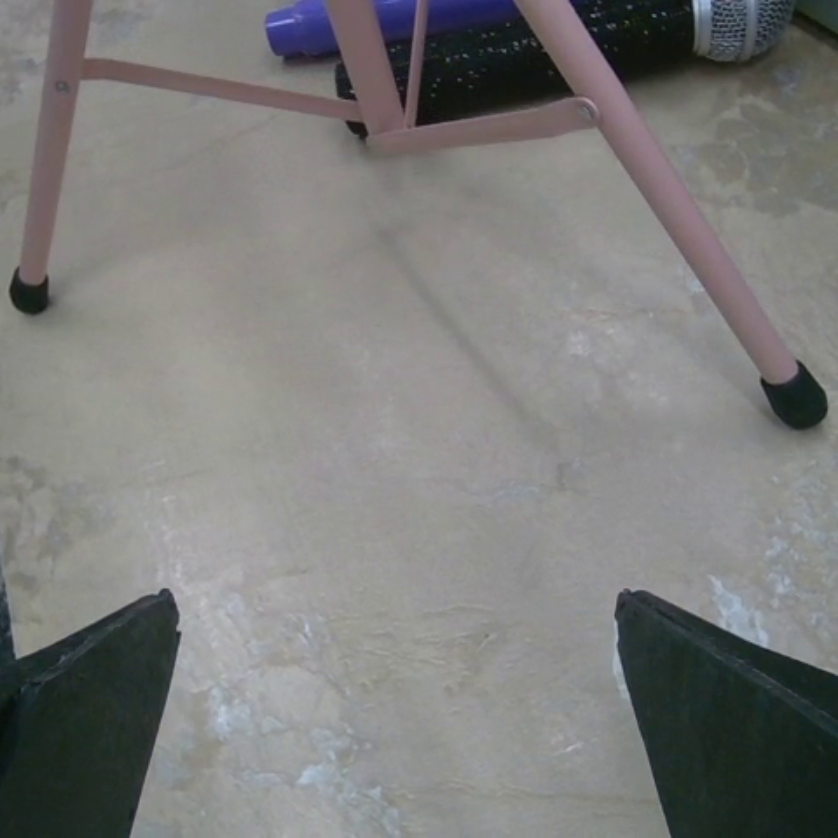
Prompt: From the TCP, which is closer: the black microphone at [489, 70] or the pink metal tripod leg at [63, 34]?
Response: pink metal tripod leg

